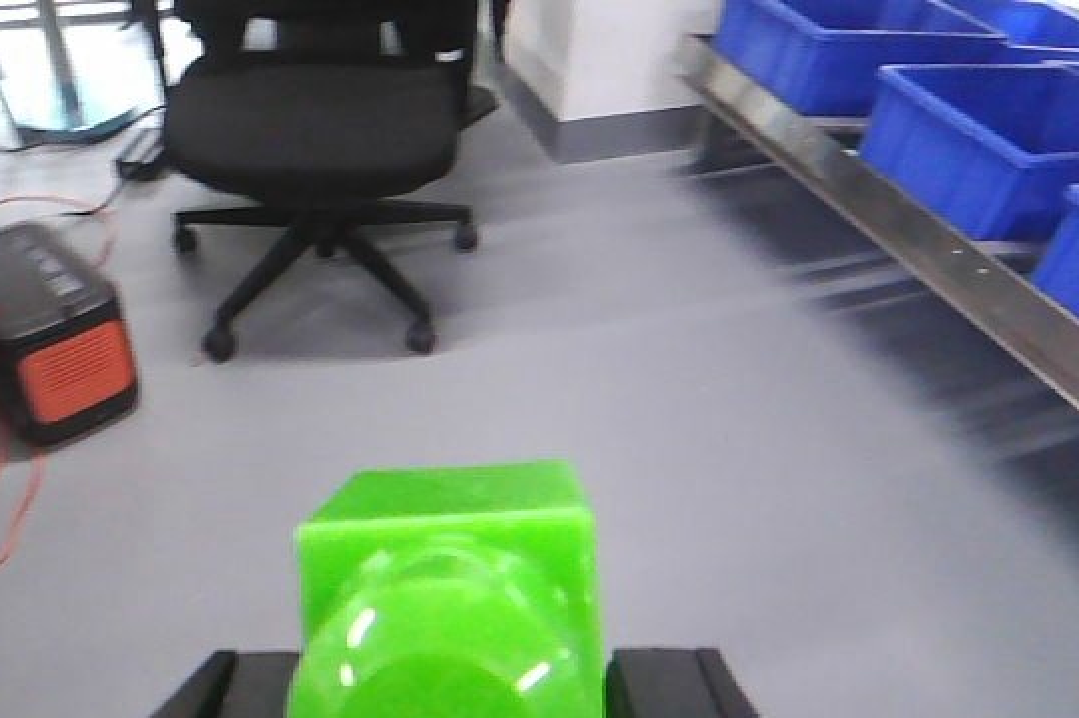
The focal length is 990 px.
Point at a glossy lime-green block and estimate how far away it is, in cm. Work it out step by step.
Pixel: (447, 713)
Edges: (287, 714), (602, 708)
Size in pixels = sqrt((602 - 287)**2 + (714 - 708)**2) = 315 px
True size ~ 3.0 cm
Distance = focal length * true size / size in pixels = 990 * 3.0 / 315 = 9.4 cm
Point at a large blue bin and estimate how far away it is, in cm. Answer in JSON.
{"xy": [816, 50], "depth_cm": 180.4}
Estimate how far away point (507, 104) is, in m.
2.643
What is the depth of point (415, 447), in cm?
167.7
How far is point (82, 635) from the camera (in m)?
1.387
